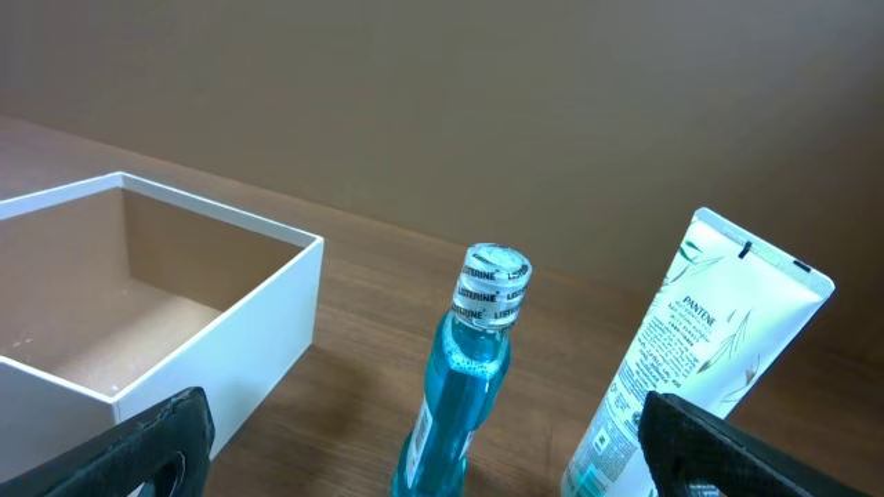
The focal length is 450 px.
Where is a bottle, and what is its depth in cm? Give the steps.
Pixel: (467, 365)
Edge pixels: (429, 365), (500, 386)
Span in the image = √((500 - 429)² + (386 - 365)²) = 74 px
True span ≈ 3.5 cm
Depth = focal length · true span / span in the image = 450 · 3.5 / 74 = 21.3 cm
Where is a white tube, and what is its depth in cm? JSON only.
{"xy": [741, 296], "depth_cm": 19.4}
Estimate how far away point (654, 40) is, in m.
0.49
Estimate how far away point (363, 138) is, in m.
0.60
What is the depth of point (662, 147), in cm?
53.6
